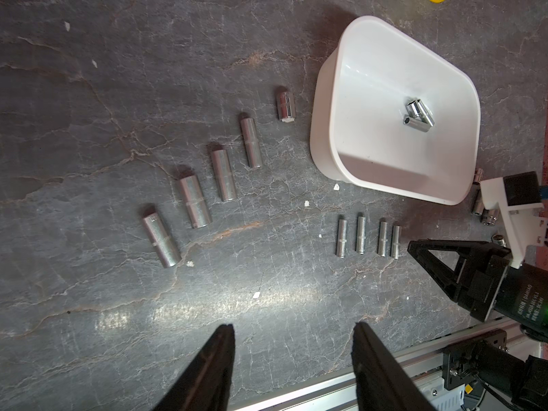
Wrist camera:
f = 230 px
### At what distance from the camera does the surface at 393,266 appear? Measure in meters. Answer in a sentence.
In this image, the depth of the surface at 393,266 is roughly 0.340 m.

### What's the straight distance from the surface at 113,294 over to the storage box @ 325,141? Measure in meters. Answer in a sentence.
The segment joining the surface at 113,294 and the storage box @ 325,141 has a length of 0.236 m.

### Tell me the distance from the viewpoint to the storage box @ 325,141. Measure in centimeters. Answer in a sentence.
The estimated depth of the storage box @ 325,141 from the camera is 22.8 cm.

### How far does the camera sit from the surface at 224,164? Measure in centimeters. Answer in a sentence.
Seen from the camera, the surface at 224,164 lies at a depth of 23.3 cm.

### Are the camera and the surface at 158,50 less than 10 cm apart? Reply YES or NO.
NO.

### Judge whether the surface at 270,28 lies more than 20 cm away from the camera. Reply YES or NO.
YES.

